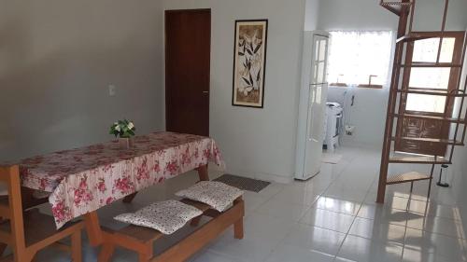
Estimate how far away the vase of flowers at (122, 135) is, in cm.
276.2
